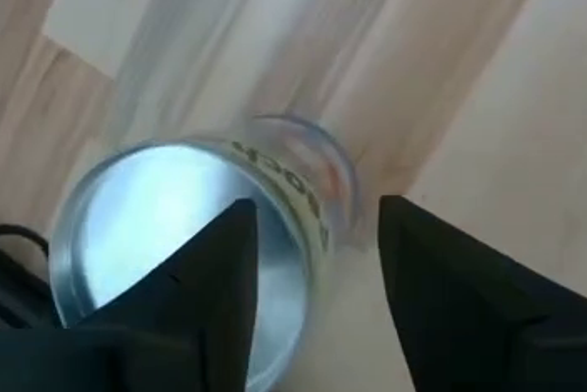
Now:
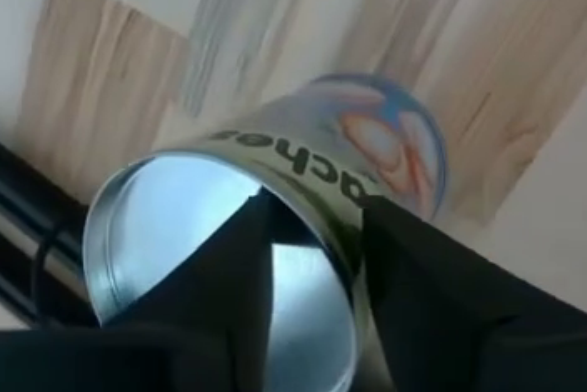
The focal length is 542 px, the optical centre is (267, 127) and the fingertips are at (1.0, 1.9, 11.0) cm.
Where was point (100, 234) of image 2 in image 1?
[66, 234]
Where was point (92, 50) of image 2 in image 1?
[15, 84]
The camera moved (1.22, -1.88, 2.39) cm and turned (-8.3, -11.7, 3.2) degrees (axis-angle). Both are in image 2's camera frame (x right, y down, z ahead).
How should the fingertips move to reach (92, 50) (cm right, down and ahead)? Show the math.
Same point in image 1: (15, 84)
Lens distortion: small
Without the rotation = (15, 84) rotated by (8.3, 11.7, -3.2) degrees = (132, 20)
Disparity in x = 132 − 92 = 40 px
Pixels from centre = 132 − 267 = -135 px
Depth = (focal length × move right − pixels from centre × move ahead) ÷ disparity = (542 × 1.22 − (-135) × 2.39) ÷ 40 = (661.24 − (-322.65)) ÷ 40 = 983.89 ÷ 40 = 24.6 cm
Right of the camera = (x − centre x) × depth ÷ focal length = (92 − 267) × 24.6 ÷ 542 = -7.9 cm
Down from the camera = (y − centre y) × depth ÷ focal length = (50 − 127) × 24.6 ÷ 542 = -3.5 cm
From the fingertips = (right, down, depth) − fingertips = (-7.9, -3.5, 24.6) − (1.0, 1.9, 11.0) = (-8.9, -5.4, 13.6) cm
Between the fingers? no
